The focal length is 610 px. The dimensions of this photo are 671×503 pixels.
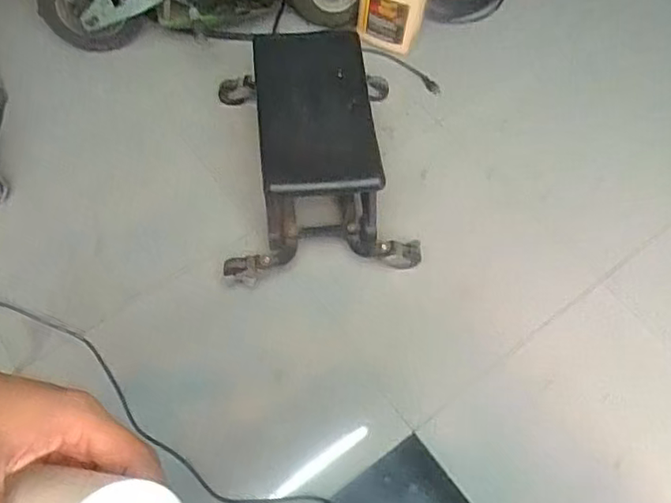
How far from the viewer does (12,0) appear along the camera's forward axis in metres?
1.446

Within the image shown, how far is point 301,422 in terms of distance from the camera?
1.291 metres

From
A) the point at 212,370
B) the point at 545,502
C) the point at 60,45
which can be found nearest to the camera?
the point at 545,502

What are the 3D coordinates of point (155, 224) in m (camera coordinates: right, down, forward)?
(-0.456, -0.069, 1.553)

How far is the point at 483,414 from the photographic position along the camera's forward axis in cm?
128.5

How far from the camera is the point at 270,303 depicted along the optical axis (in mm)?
1359

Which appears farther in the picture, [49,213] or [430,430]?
[49,213]

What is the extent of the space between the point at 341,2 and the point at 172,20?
0.458m

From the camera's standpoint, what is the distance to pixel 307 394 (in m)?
1.308

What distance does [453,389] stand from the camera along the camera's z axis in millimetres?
1320

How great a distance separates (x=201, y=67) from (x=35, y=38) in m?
0.407

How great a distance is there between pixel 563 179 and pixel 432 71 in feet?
1.478

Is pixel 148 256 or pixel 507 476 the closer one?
pixel 507 476

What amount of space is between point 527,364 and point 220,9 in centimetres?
105.9

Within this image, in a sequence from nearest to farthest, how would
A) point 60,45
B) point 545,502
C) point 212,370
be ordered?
point 545,502 < point 212,370 < point 60,45

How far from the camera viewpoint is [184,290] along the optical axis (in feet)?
4.716

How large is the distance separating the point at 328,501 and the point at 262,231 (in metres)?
0.604

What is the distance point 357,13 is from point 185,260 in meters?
0.802

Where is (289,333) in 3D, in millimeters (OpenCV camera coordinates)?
(-102, 182, 1349)

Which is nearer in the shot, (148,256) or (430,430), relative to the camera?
(430,430)

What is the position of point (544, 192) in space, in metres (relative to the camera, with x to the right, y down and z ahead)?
(0.546, -0.154, 1.601)

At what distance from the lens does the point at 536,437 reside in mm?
1266

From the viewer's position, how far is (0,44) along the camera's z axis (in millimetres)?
1494
